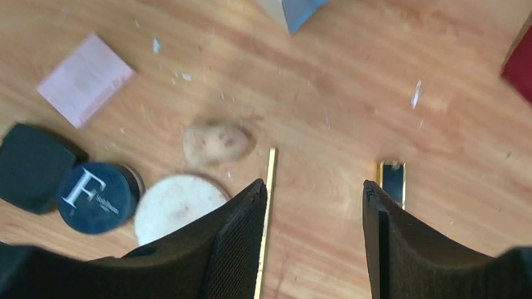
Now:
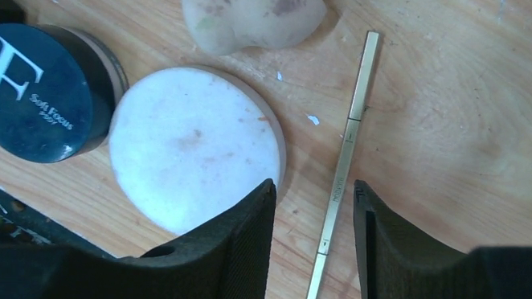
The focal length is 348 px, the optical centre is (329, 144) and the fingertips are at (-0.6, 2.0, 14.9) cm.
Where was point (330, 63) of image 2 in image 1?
[254, 165]
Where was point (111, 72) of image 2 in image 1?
[138, 182]
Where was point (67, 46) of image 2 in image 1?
[119, 170]
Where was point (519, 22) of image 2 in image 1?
[339, 137]
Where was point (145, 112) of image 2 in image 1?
[157, 201]
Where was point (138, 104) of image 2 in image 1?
[153, 196]
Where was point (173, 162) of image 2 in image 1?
[171, 226]
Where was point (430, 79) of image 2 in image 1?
[303, 167]
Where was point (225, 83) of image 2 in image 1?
[201, 180]
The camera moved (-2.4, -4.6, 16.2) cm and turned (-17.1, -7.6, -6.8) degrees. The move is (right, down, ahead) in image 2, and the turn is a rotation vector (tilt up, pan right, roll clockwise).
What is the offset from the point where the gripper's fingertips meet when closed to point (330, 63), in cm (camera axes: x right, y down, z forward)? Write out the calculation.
In image 1: (254, 165)
Lens distortion: small
Corrected for the turn = (254, 165) rotated by (17.1, 7.6, 6.8) degrees = (304, 54)
Shift in x = 304 - 330 = -26 px
Pixels from centre = 304 - 329 = -25 px
Depth = (focal length * move right - pixels from centre * move ahead) / shift = (348 * (-2.4) - (-25) * 16.2) / (-26) = (-835.2 - (-405)) / (-26) = -430.2 / (-26) = 16.5 cm
Right of the camera = (x - centre x) * depth / focal length = (330 - 329) * 16.5 / 348 = 0.0 cm
Down from the camera = (y - centre y) * depth / focal length = (63 - 144) * 16.5 / 348 = -3.8 cm
Offset = (right, down, depth) - fingertips = (0.0, -3.8, 16.5) - (-0.6, 2.0, 14.9) = (0.6, -5.8, 1.6) cm
Between the fingers? no
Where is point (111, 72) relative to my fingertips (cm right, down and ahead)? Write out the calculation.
In image 1: (138, 182)
Lens distortion: small
Corrected for the turn = (138, 182) rotated by (17.1, 7.6, 6.8) degrees = (194, 59)
Shift in x = 194 - 111 = 83 px
Pixels from centre = 194 - 329 = -135 px
Depth = (focal length * move right - pixels from centre * move ahead) / shift = (348 * (-2.4) - (-135) * 16.2) / 83 = (-835.2 - (-2187)) / 83 = 1351.8 / 83 = 16.3 cm
Right of the camera = (x - centre x) * depth / focal length = (111 - 329) * 16.3 / 348 = -10.2 cm
Down from the camera = (y - centre y) * depth / focal length = (72 - 144) * 16.3 / 348 = -3.4 cm
Offset = (right, down, depth) - fingertips = (-10.2, -3.4, 16.3) - (-0.6, 2.0, 14.9) = (-9.6, -5.4, 1.4) cm
Between the fingers? no
